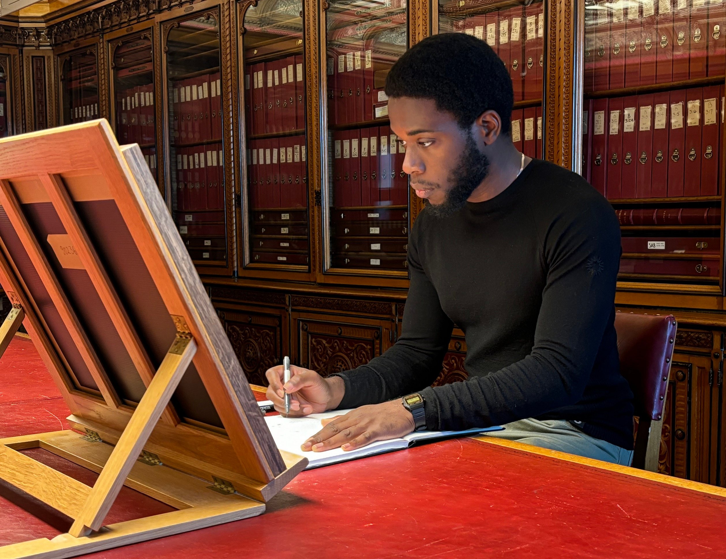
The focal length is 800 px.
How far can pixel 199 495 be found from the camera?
2.89 feet

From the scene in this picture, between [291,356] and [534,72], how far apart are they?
1762mm

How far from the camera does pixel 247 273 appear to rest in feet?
13.6

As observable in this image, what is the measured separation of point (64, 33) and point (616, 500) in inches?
204

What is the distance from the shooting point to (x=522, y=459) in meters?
1.06

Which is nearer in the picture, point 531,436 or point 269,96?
point 531,436

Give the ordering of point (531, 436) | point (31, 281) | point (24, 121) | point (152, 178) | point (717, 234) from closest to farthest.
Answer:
point (152, 178) < point (31, 281) < point (531, 436) < point (717, 234) < point (24, 121)

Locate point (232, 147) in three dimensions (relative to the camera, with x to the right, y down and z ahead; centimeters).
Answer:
(-68, -69, 418)

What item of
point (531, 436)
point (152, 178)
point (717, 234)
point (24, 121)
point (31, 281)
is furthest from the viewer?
point (24, 121)

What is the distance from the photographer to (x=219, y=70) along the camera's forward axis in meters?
4.21

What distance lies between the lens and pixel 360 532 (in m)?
0.79

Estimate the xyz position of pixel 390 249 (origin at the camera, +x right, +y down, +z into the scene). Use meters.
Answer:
(0.12, -0.13, 3.56)

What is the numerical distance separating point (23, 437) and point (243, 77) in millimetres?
3199

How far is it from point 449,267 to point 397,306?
1718 mm

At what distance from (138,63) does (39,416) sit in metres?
3.76

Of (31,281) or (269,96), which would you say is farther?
(269,96)

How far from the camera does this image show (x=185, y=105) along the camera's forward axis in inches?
176

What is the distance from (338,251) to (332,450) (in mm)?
2677

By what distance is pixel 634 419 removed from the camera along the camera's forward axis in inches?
95.2

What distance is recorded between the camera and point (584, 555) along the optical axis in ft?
2.39

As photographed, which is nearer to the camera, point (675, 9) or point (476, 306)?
point (476, 306)

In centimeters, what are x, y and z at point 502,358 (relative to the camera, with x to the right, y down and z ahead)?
(26, 15, 150)

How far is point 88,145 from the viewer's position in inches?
28.3
